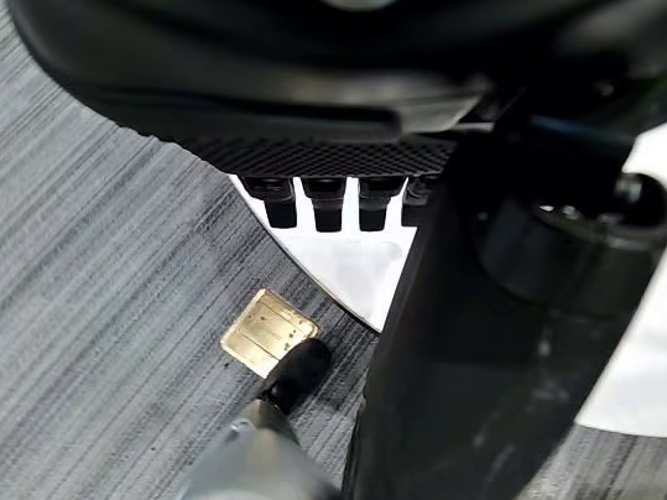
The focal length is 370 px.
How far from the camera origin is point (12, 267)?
635 millimetres

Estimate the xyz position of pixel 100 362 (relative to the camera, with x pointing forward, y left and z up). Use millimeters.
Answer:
(596, 364, -178)

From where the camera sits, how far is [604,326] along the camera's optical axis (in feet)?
0.142

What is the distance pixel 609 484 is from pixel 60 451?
0.889 m

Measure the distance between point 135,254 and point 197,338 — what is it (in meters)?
0.178

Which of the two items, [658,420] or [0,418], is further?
[0,418]

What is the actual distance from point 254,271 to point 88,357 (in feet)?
0.939

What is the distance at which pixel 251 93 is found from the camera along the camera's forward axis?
0.050 metres

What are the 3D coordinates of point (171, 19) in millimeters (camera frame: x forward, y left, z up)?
(43, 17, 25)

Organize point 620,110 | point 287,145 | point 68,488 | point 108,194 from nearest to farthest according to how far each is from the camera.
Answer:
1. point 620,110
2. point 287,145
3. point 68,488
4. point 108,194

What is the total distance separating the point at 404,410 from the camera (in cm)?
6.1

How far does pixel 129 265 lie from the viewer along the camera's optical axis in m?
0.640

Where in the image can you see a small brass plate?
[265, 332]

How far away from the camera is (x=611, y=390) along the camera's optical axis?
23.3 centimetres

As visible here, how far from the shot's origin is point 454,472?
6.1cm

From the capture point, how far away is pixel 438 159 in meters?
0.069

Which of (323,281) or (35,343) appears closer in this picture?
(323,281)

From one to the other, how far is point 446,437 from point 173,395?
2.052ft
